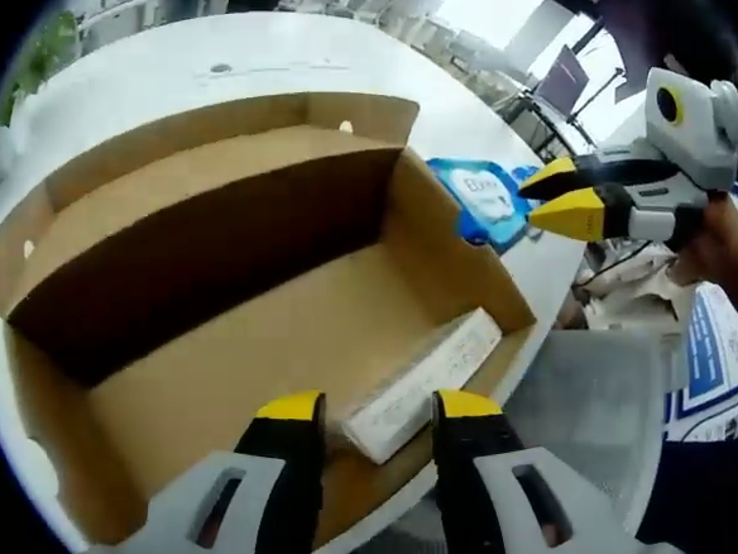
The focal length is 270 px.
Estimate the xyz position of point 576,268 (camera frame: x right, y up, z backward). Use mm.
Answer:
(394, 15, -395)

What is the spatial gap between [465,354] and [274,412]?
11.2 cm

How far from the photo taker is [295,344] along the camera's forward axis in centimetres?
17.6

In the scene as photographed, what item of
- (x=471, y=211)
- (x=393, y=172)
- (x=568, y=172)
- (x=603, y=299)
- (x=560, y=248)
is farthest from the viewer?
(x=603, y=299)

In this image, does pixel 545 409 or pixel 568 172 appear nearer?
pixel 568 172

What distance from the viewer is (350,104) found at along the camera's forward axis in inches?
8.12

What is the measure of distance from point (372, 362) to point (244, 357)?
0.299 feet

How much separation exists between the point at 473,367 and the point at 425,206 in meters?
0.113

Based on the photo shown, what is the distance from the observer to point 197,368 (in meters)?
0.143

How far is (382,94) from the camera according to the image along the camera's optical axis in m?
0.393

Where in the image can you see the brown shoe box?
(206, 165)

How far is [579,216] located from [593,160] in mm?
67

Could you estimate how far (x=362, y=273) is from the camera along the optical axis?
21.9 cm

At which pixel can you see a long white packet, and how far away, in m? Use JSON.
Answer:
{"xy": [423, 381], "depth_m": 0.131}

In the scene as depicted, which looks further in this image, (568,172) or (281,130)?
(281,130)

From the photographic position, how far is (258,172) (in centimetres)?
12.0

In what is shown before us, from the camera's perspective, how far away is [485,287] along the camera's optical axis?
0.169m

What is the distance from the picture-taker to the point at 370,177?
0.593 feet

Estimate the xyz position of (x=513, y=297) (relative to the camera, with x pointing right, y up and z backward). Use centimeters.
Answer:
(9.4, -1.4, -15.5)
